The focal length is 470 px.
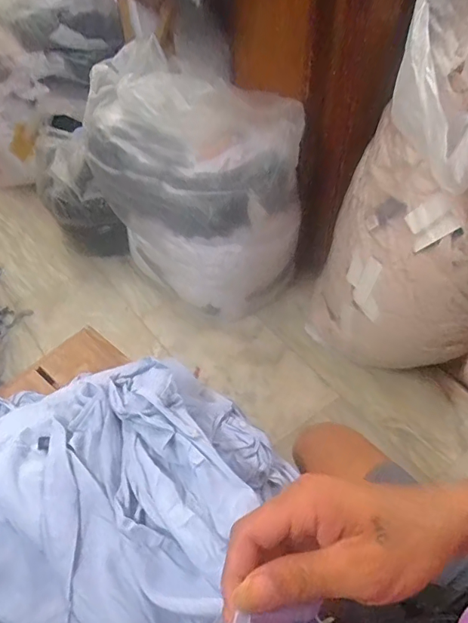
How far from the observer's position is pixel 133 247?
1.516 m

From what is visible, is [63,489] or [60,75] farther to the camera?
[60,75]

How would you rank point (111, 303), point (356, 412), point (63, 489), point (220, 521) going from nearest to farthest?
point (220, 521)
point (63, 489)
point (356, 412)
point (111, 303)

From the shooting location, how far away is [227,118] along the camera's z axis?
43.96 inches

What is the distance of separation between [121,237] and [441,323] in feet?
3.331

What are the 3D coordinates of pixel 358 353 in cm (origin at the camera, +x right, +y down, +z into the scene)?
(33.8, 11.4, 127.3)

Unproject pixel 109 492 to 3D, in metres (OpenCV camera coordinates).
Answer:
(-0.138, 0.200, 0.516)

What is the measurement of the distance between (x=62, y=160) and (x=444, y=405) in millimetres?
1328

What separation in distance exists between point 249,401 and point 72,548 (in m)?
0.811

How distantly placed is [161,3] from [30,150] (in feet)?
3.010

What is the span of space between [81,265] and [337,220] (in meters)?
0.888

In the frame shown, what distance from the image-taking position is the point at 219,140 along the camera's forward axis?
3.708 ft

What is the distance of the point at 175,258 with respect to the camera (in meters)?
1.387

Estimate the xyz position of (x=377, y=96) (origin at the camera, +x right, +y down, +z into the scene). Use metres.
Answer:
(0.307, -0.461, 0.998)

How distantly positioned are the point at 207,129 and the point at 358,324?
627 mm

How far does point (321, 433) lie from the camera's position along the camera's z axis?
0.701m

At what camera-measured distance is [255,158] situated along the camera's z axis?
114.3cm

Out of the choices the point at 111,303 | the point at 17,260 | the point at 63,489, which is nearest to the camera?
the point at 63,489

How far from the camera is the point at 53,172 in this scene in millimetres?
1467

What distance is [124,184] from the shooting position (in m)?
1.248

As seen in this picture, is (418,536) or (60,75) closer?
(418,536)

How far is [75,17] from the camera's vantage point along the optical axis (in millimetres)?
1455
